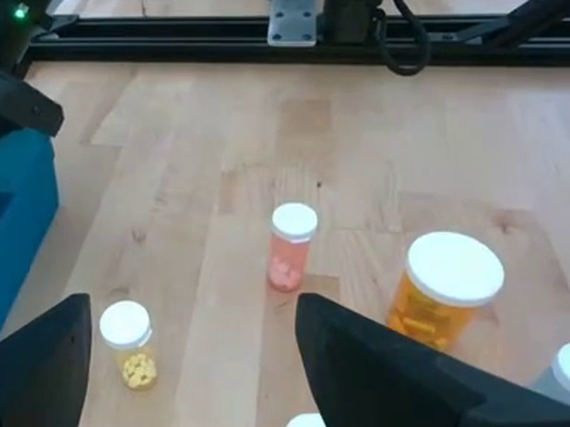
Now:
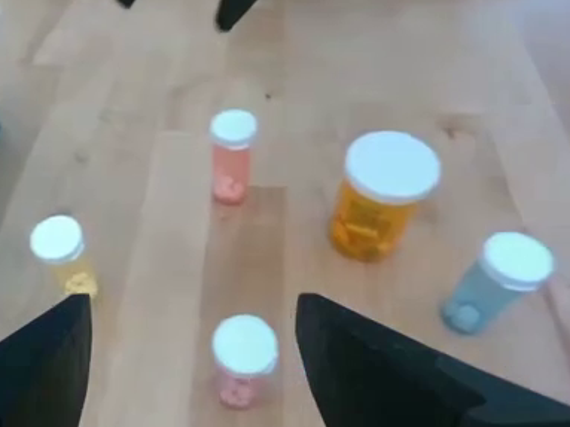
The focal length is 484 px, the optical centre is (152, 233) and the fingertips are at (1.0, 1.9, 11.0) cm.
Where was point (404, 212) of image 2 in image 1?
[465, 312]
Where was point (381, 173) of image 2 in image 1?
[444, 274]
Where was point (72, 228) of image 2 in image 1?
[140, 314]
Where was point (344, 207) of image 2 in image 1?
[402, 302]
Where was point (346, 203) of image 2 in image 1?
[403, 297]
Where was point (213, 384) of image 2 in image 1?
out of view
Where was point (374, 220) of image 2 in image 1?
[431, 315]
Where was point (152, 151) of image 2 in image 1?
[207, 234]
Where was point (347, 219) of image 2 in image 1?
[405, 313]
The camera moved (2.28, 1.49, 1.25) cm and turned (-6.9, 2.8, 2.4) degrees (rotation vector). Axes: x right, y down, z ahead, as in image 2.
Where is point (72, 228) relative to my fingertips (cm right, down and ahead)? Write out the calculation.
In image 1: (140, 314)
Lens distortion: small
Corrected for the turn = (140, 314) rotated by (6.9, -2.8, -2.4) degrees = (119, 256)
Shift in x = 119 − 72 = 47 px
Pixels from centre = 119 − 152 = -33 px
Depth = (focal length × move right − pixels from centre × move ahead) ÷ shift = (484 × 2.28 − (-33) × 1.25) ÷ 47 = (1103.52 − (-41.25)) ÷ 47 = 1144.77 ÷ 47 = 24.4 cm
Right of the camera = (x − centre x) × depth ÷ focal length = (72 − 152) × 24.4 ÷ 484 = -4.0 cm
Down from the camera = (y − centre y) × depth ÷ focal length = (228 − 233) × 24.4 ÷ 484 = -0.3 cm
Offset = (right, down, depth) − fingertips = (-4.0, -0.3, 24.4) − (1.0, 1.9, 11.0) = (-5.0, -2.2, 13.4) cm
Between the fingers? no
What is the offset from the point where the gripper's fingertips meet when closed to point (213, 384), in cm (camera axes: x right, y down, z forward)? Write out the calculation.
In image 1: out of view, so can't triangulate
Depth by eye ≈ 25.4 cm
Right of the camera = (x − centre x) × depth ÷ focal length = (213 − 152) × 25.4 ÷ 484 = 3.2 cm
Down from the camera = (y − centre y) × depth ÷ focal length = (384 − 233) × 25.4 ÷ 484 = 7.9 cm
Offset = (right, down, depth) − fingertips = (3.2, 7.9, 25.4) − (1.0, 1.9, 11.0) = (2.2, 6.0, 14.4) cm
Between the fingers? no
